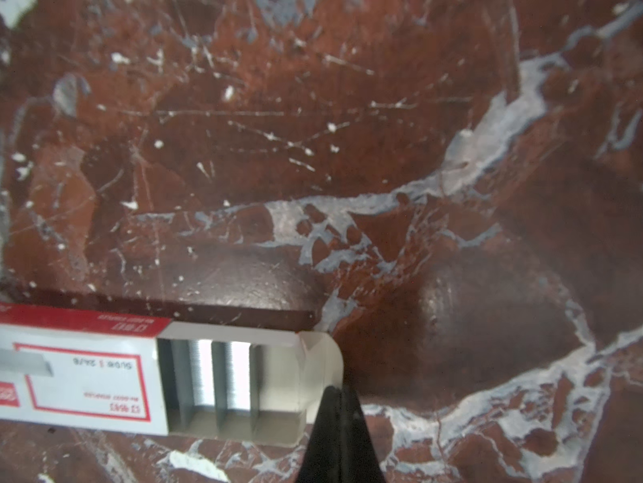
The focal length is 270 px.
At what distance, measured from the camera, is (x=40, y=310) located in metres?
0.10

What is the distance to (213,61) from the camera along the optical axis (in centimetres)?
7.6

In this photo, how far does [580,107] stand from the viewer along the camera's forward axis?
2.71 inches

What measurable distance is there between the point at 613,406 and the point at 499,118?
10.6cm

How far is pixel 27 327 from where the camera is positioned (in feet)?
0.30

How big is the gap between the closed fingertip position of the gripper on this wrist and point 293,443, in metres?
0.02

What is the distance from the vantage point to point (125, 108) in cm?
8.2

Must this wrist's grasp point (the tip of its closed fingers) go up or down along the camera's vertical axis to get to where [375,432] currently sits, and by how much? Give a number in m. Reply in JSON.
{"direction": "down", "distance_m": 0.019}

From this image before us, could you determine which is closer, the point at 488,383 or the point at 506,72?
the point at 506,72

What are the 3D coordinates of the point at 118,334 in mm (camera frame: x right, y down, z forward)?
(-64, 28, 90)

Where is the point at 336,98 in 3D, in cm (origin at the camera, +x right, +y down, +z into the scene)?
(0.4, -3.7, 7.5)

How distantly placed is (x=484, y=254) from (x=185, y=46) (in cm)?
10.2

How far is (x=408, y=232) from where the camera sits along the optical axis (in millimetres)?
82

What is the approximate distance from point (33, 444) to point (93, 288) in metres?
0.09

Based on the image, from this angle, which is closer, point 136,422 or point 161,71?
point 161,71

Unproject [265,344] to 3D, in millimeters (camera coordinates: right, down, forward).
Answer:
(-18, 32, 91)

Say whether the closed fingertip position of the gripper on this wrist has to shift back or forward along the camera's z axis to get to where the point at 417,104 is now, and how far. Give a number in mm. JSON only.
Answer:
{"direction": "back", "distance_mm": 21}

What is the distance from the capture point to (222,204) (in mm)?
86

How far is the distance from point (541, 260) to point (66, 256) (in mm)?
155

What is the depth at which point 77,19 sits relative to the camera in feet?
0.25

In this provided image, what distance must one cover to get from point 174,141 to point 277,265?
0.150 ft

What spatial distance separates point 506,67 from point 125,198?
11.5 cm

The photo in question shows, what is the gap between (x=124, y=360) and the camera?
0.09 meters

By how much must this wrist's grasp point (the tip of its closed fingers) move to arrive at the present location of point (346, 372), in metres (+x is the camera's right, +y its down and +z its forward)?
(0.005, -0.006, 0.005)

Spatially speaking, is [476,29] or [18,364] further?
[18,364]
